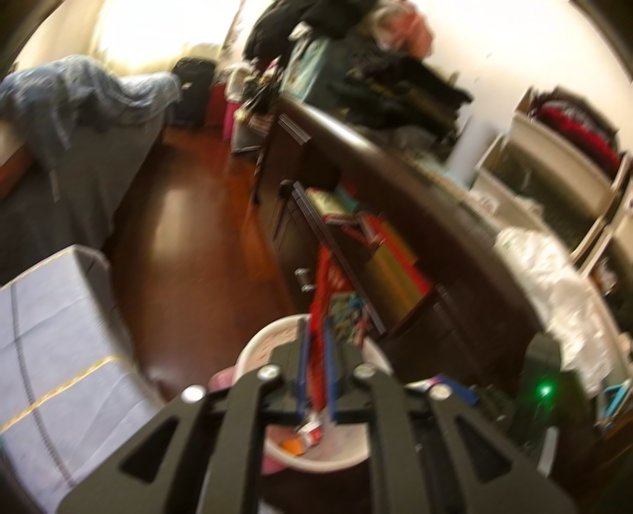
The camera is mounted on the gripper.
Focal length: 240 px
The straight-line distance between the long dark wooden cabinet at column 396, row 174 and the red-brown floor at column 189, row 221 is 97.6 cm.
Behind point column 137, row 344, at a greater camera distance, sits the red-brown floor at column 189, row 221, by 46.8 cm.
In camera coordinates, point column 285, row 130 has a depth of 89.4 cm.
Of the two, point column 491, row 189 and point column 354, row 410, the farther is point column 491, row 189.
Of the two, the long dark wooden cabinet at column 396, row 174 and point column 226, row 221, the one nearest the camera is the long dark wooden cabinet at column 396, row 174.
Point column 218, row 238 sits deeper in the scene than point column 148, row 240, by 17.3 cm.
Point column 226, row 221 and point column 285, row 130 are 52.0 cm apart.
